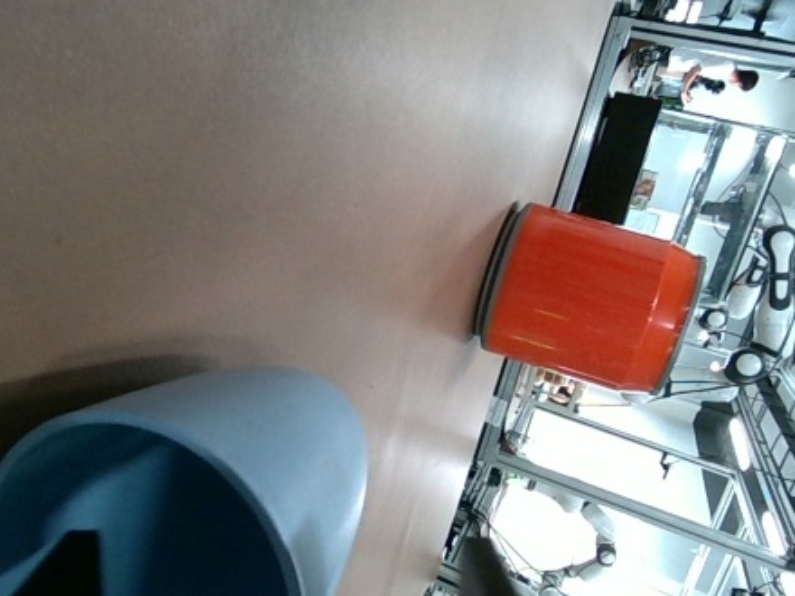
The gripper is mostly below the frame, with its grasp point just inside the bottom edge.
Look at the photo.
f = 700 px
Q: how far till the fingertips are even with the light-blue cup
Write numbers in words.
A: three centimetres
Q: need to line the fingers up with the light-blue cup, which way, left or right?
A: left
